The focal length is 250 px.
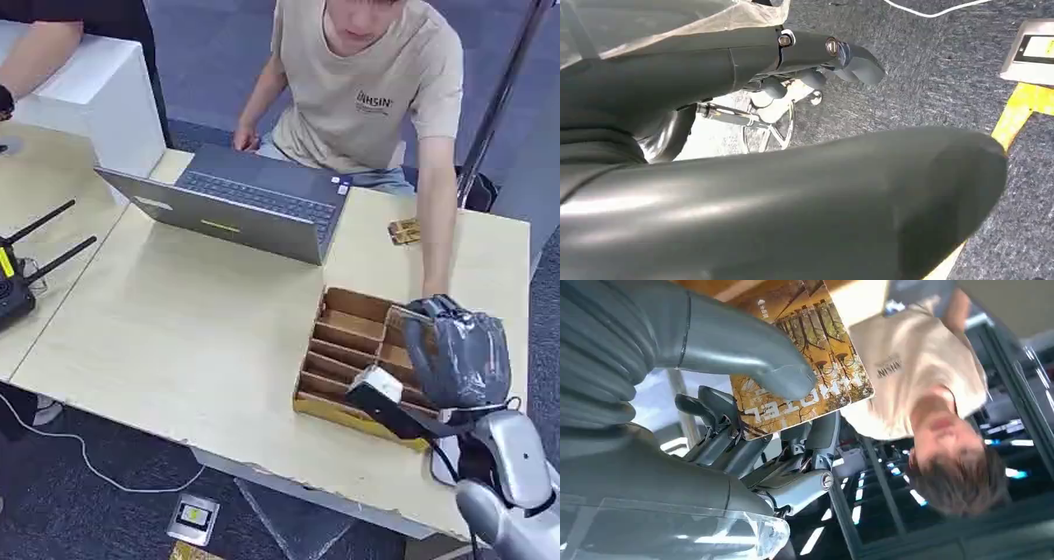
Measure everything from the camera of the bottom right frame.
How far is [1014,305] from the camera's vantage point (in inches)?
8.16

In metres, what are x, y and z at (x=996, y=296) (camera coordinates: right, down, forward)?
(0.164, -0.108, 0.216)

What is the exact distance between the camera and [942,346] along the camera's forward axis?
2.404 feet

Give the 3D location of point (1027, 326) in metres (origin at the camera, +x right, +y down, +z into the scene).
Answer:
(0.173, -0.075, 0.196)

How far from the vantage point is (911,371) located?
28.56 inches

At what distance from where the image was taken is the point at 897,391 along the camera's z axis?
73.5 cm

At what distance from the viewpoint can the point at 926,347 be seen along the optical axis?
726 millimetres

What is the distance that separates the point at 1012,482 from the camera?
308.4 cm

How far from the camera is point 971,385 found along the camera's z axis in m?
0.73

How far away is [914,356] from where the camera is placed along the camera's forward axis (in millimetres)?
726

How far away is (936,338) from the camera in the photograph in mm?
733
